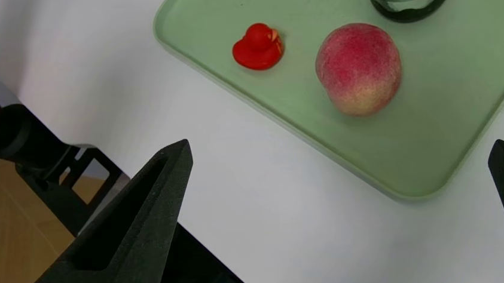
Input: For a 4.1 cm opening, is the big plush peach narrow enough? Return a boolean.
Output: False
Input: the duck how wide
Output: 4.0 cm
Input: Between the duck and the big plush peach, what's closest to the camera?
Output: The big plush peach
